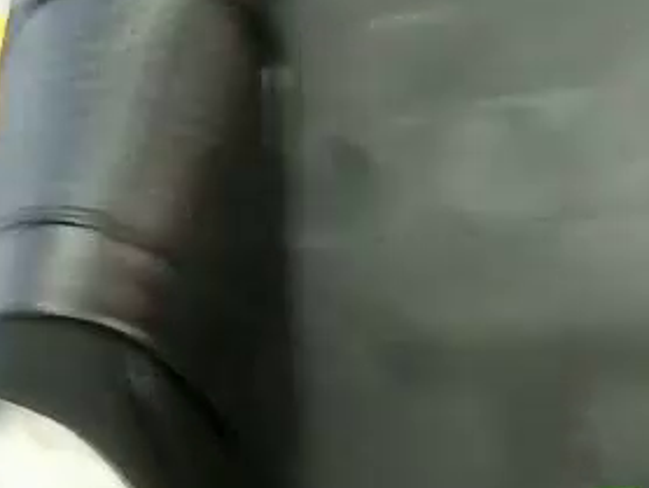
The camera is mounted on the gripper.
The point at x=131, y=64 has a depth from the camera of 18.7 centimeters.
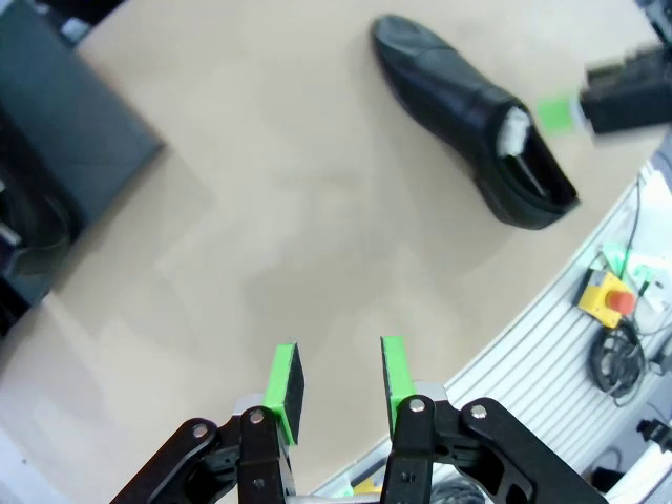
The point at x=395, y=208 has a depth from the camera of 38.6 centimeters.
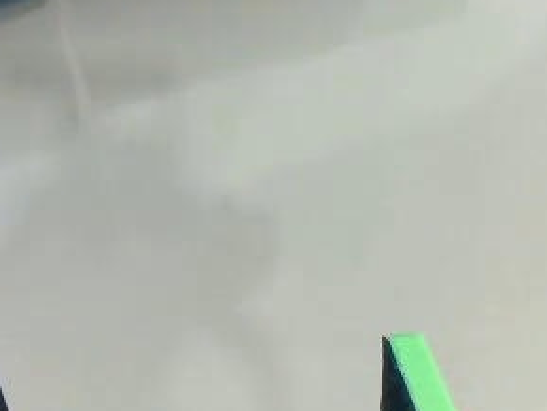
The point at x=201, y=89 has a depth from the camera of 35.0 centimeters.
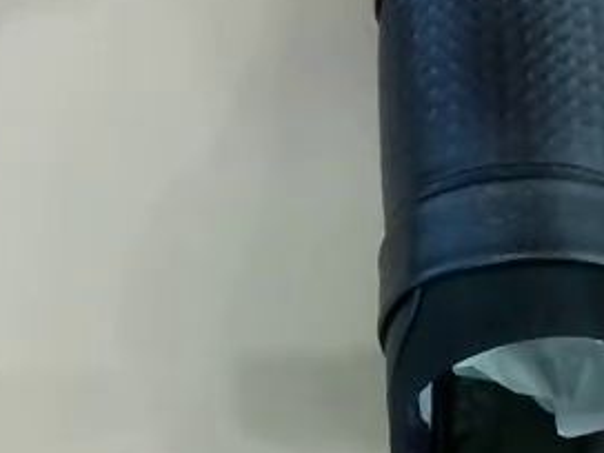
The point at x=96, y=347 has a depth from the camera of 28.8 centimeters.
